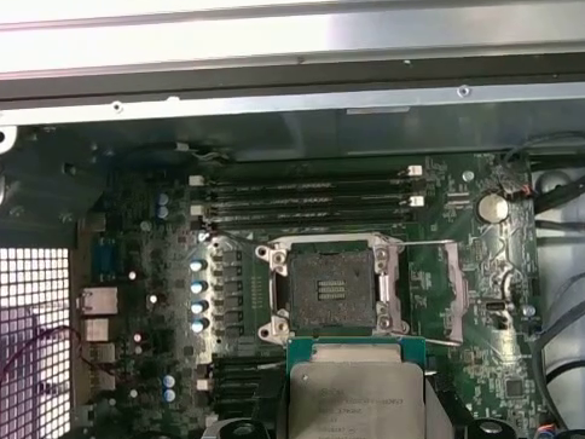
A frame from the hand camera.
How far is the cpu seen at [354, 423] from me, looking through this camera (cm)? 15.4 cm.
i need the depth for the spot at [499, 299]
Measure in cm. 31.9 cm.
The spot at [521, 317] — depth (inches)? 12.5 in.
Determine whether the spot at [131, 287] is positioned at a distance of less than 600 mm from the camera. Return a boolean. True
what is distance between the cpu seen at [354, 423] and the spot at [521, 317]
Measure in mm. 212 mm.
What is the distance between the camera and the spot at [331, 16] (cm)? 36.5 cm.
